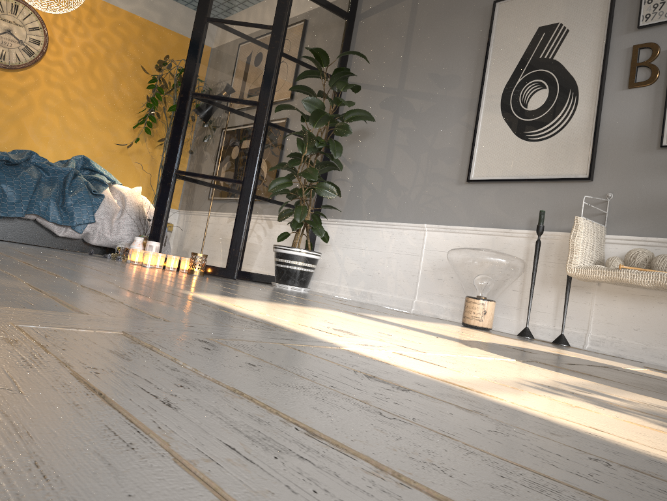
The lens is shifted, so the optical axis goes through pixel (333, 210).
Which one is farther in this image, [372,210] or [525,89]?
[372,210]

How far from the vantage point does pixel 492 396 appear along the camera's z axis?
94cm

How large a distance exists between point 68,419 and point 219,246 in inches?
136

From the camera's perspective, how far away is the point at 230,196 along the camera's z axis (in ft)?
12.8

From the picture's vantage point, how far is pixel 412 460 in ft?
1.65

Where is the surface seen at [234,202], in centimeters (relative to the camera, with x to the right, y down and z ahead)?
(-67, -6, 388)

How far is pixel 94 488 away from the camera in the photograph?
0.34 m

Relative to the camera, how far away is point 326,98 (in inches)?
175

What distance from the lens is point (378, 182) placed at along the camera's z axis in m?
4.37

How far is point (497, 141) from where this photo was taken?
3593 mm

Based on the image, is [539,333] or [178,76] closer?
[539,333]

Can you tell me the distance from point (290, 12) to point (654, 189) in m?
2.97

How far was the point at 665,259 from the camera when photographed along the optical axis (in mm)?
2600

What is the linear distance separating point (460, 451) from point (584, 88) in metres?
3.09

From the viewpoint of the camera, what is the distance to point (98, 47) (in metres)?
6.21

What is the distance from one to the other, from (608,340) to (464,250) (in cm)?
82

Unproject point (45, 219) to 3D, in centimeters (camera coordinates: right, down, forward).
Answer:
(-189, 6, 379)

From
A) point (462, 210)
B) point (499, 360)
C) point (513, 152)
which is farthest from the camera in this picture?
point (462, 210)

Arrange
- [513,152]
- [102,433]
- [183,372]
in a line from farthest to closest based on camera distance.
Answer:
[513,152] → [183,372] → [102,433]

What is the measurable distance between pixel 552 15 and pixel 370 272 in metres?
2.08

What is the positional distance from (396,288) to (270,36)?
6.41 feet

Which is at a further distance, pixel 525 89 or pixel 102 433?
pixel 525 89

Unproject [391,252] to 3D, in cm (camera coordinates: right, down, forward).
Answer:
(41, 30, 411)
